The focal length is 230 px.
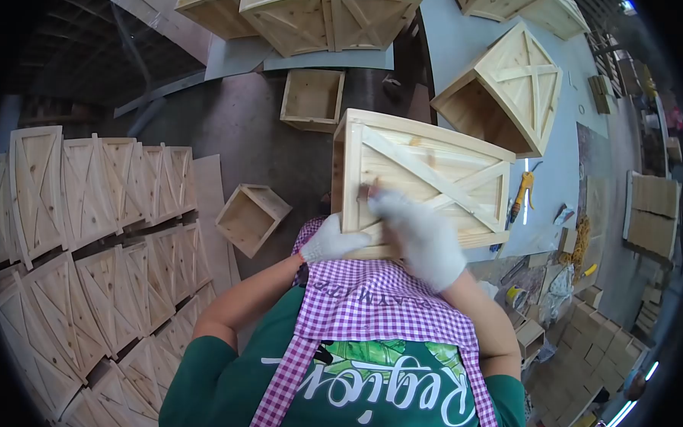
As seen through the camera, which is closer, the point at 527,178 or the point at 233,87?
the point at 527,178

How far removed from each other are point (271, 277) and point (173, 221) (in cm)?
97.3

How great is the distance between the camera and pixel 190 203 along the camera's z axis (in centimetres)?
111.7

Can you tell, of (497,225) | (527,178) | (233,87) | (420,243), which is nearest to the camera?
(420,243)

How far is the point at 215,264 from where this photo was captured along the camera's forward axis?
1213 millimetres

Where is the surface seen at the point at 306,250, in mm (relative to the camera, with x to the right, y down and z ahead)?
(-55, 59, 365)

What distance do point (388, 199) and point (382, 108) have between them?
107.3 cm

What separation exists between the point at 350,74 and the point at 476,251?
3.739ft

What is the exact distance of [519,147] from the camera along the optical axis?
526 millimetres

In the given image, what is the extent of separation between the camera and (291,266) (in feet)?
1.206

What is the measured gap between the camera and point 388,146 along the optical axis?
34.4 cm

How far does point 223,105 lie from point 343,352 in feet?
4.833

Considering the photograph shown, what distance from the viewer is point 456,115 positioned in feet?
1.822

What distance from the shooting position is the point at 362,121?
33.5 cm

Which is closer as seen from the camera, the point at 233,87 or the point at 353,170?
the point at 353,170

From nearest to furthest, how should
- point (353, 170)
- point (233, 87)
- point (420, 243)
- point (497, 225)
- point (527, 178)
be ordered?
point (420, 243), point (353, 170), point (497, 225), point (527, 178), point (233, 87)

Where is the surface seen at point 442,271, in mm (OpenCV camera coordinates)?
(132, 75, 279)

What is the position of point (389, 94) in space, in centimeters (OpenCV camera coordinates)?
(27.2, -67.3, 117.6)

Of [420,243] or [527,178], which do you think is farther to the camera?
[527,178]

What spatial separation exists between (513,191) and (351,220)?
1.975 feet

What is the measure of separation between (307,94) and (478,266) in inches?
40.24

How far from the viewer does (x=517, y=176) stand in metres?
0.605

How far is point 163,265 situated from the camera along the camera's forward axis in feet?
2.710
